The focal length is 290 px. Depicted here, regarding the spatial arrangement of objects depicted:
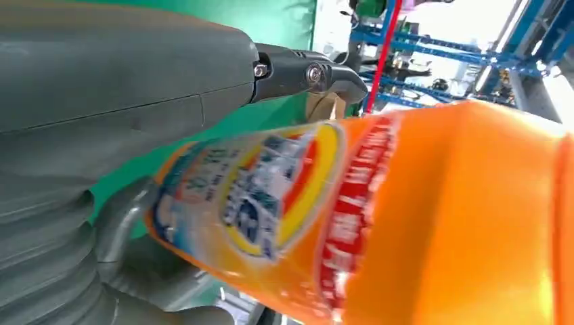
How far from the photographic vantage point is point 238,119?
0.62 m

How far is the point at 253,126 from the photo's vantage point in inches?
27.44

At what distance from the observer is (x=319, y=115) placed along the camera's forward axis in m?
1.02

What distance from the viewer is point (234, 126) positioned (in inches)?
24.15

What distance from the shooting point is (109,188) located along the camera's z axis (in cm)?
36.1

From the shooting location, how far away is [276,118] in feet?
2.69

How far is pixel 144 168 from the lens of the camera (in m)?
0.41
